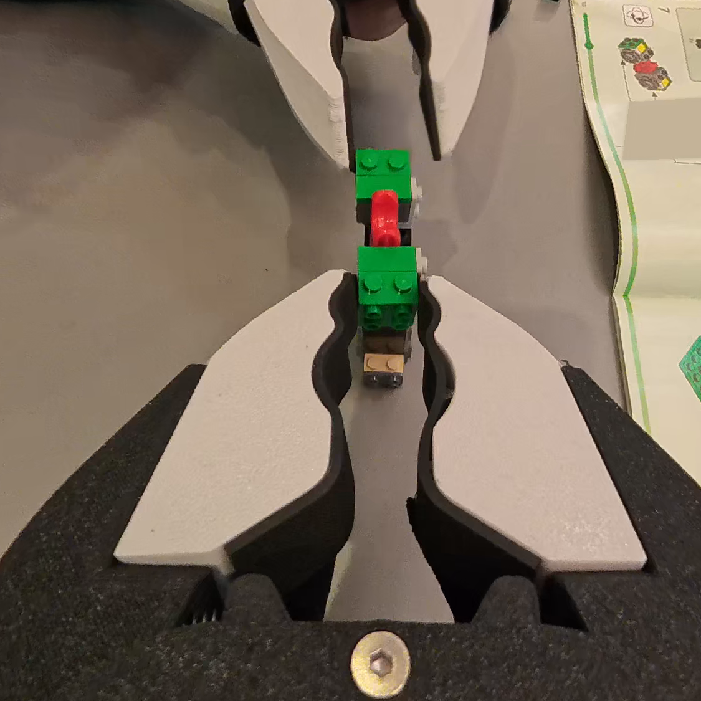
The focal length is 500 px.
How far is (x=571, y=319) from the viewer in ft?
0.708

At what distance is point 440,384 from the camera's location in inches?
3.59

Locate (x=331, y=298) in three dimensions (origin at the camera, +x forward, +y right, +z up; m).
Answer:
(0.114, -0.003, 0.012)

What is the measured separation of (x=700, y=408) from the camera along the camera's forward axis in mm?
199

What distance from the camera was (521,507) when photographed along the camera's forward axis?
6.9 cm

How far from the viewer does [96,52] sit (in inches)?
10.94

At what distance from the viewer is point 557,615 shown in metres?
0.063

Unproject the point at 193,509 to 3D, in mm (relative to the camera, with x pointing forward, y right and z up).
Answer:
(72, -21, -21)

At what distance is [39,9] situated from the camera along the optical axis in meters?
0.289

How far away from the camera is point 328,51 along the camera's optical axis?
0.457 feet

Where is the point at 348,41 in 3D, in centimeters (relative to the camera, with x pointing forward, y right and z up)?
(27.0, 0.1, 17.5)

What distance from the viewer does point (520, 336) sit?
0.328ft

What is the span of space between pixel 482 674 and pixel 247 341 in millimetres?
70

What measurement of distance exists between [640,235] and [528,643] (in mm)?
208
